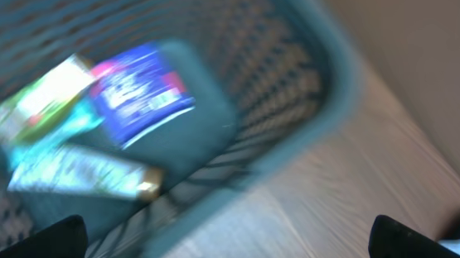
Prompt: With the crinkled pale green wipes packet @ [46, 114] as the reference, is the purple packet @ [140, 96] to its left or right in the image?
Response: Right

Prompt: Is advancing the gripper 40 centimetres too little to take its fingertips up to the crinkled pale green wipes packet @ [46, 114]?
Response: No

